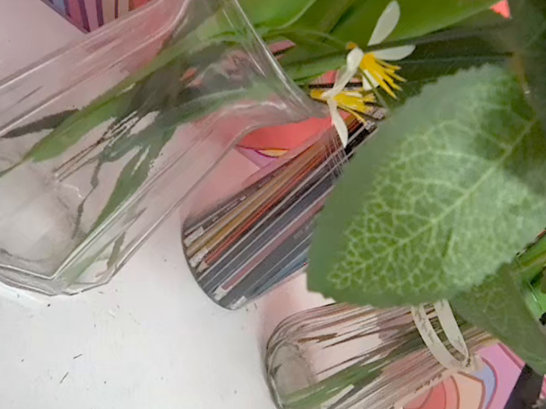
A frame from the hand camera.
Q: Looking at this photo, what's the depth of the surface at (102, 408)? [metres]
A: 0.298 metres
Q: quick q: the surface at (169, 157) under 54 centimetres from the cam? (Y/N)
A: Y
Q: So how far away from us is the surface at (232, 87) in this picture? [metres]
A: 0.223 metres
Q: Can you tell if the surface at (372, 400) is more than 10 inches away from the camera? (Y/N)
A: Y
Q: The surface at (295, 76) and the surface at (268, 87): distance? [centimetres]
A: 1.1 centimetres
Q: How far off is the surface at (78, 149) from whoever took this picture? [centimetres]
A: 25.6 centimetres
